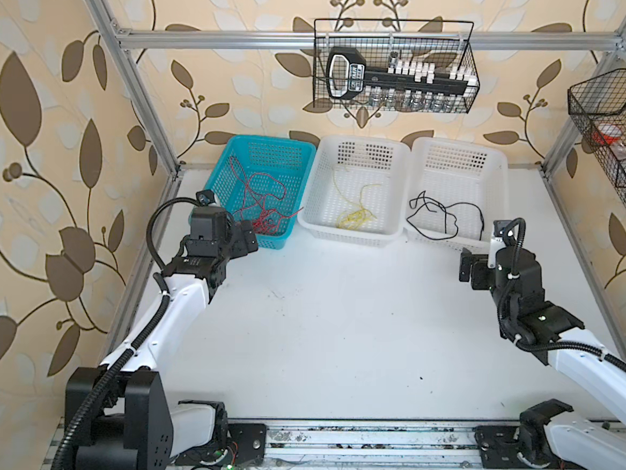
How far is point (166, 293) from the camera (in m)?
0.53
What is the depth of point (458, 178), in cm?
118.1
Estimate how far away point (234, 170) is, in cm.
116.4
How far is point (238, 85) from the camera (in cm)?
104.6
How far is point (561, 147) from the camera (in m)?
1.18
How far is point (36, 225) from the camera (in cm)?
72.0
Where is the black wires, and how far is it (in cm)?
(446, 207), 110.3 cm
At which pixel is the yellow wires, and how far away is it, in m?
(359, 217), 1.084 m
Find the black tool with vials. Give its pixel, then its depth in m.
(407, 84), 0.838 m
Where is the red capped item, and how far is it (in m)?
(605, 134), 0.820 m
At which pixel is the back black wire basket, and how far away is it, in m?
(388, 64), 0.820 m
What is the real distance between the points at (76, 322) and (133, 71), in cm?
60.9
